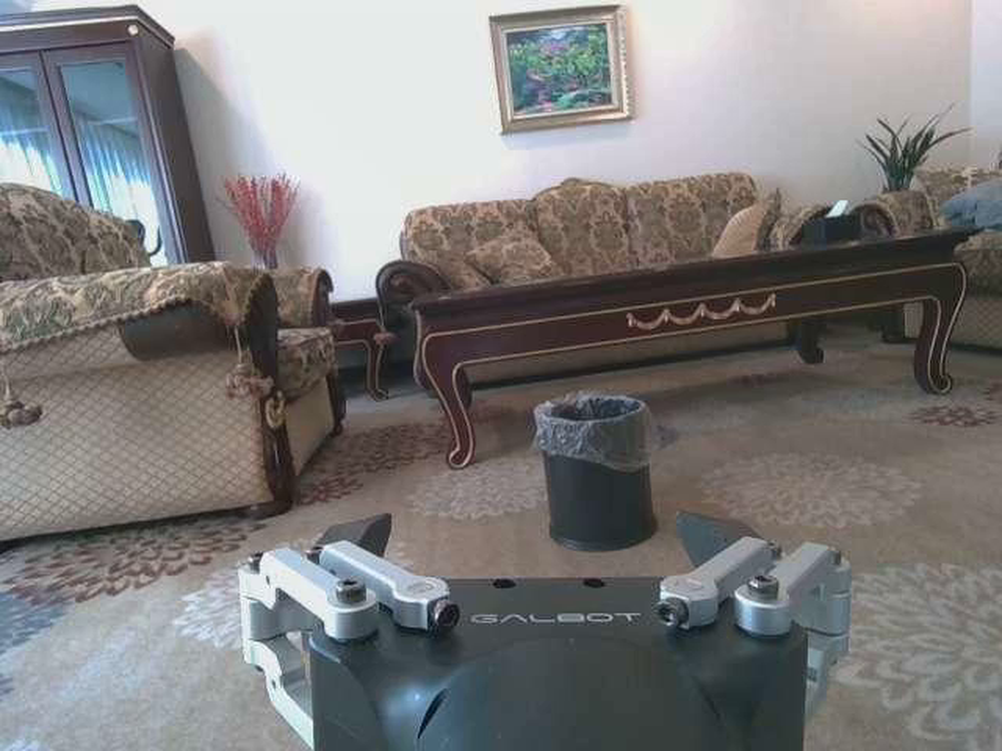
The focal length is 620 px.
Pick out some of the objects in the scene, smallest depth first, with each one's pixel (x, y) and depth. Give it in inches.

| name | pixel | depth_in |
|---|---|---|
| black trash can | [595, 448] | 45.4 |
| patterned cushion | [39, 310] | 52.6 |
| floral sofa | [132, 390] | 59.1 |
| patterned cushion | [43, 233] | 67.5 |
| dark wooden coffee table | [456, 330] | 69.5 |
| patterned cushion | [306, 355] | 72.2 |
| black tissue box | [844, 227] | 77.8 |
| floral sofa | [979, 323] | 91.3 |
| patterned cushion | [938, 186] | 101.6 |
| wooden side table | [356, 323] | 116.3 |
| patterned cushion | [786, 232] | 117.5 |
| wooden glass cabinet | [93, 114] | 123.0 |
| patterned cushion | [747, 232] | 123.9 |
| patterned cushion | [517, 257] | 127.8 |
| patterned cushion | [440, 237] | 134.5 |
| patterned cushion | [681, 219] | 136.8 |
| patterned cushion | [581, 222] | 137.3 |
| floral sofa | [587, 227] | 137.4 |
| framed painting | [555, 68] | 142.1 |
| green potted plant | [899, 154] | 144.5 |

